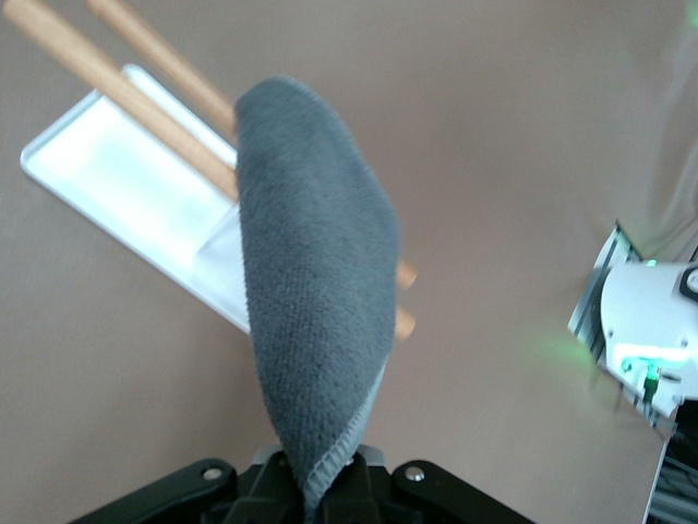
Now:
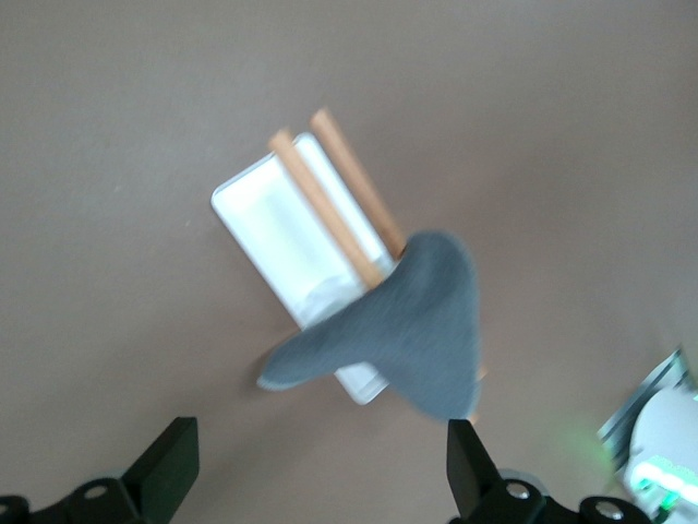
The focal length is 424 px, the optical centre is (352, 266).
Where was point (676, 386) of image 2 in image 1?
[627, 261]
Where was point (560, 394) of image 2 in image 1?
[518, 298]
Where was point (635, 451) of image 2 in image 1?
[607, 334]
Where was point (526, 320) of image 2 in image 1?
[458, 228]
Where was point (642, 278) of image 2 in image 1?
[563, 161]
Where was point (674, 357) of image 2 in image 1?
[616, 233]
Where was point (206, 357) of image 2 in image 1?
[78, 362]
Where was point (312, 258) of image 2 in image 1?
[185, 211]
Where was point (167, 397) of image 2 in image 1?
[36, 428]
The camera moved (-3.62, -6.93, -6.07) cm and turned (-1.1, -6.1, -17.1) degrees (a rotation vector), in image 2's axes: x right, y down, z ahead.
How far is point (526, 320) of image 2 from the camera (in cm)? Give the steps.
In image 1: (458, 228)
Lens distortion: small
Corrected for the turn = (458, 228) rotated by (1.1, 6.1, 17.1) degrees = (515, 259)
Shift in y = 259 - 320 = -61 px
Pixels from centre = 259 - 266 = -7 px
Depth = (focal length × move down - pixels from centre × move ahead) / shift = (424 × (-6.93) - (-7) × (-6.07)) / (-61) = (-2938.32 - 42.49) / (-61) = -2980.81 / (-61) = 48.9 cm
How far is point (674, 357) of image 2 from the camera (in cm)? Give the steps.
In image 1: (616, 233)
Lens distortion: small
Corrected for the turn = (616, 233) rotated by (1.1, 6.1, 17.1) degrees = (682, 314)
Shift in y = 314 - 357 = -43 px
Pixels from centre = 314 - 266 = 48 px
Depth = (focal length × move down - pixels from centre × move ahead) / shift = (424 × (-6.93) - 48 × (-6.07)) / (-43) = (-2938.32 - (-291.36)) / (-43) = -2646.96 / (-43) = 61.6 cm
